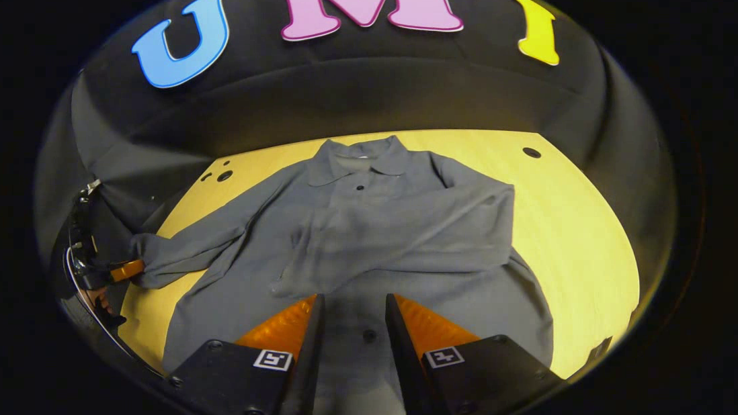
How far is the grey collared shirt at pixel column 387, row 228 from where the picture was taken? Roughly is fine. Don't use digits.
Answer:
thirty centimetres
Depth estimate for the spot at pixel column 528, row 232, please. Roughly is fine. Don't use digits.
Answer:
twenty-eight centimetres
What's the 3D distance the spot at pixel column 528, row 232 to the grey collared shirt at pixel column 387, row 228? Roughly is fine. Don't use digits.
Answer:
twenty-four centimetres
